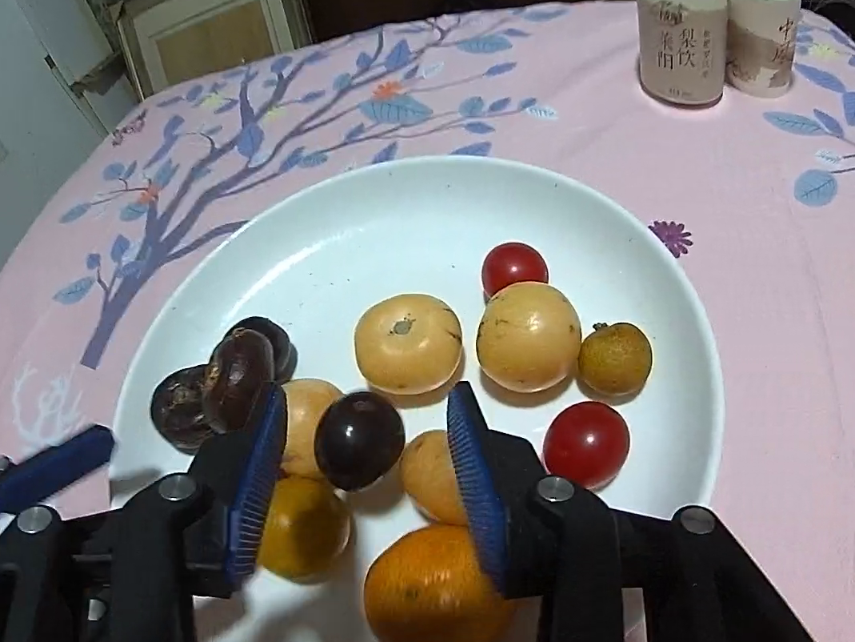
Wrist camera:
If the dark round fruit @ (358, 439) and the paper cup were slid sideways until both sat on one line of sight from the camera, which would block the view of the other, the dark round fruit @ (358, 439) or the paper cup? The dark round fruit
If a ripple spread out evenly in all directions from the camera, which object would it pass second, the dark round fruit @ (358, 439) or the paper cup? The paper cup
Pulling the paper cup toward the side edge of the photo it's farthest from: right or left? Left
After a quarter turn clockwise of the image, which of the dark round fruit @ (358, 439) or the paper cup lies closer to the right edge? The paper cup
Reading the image line by line, starting at the top like a page of text, which of the paper cup or the dark round fruit @ (358, 439) comes earlier? The paper cup
If the camera photo were rotated 360 degrees, which side of the dark round fruit @ (358, 439) would the paper cup appear on: right or left? Right
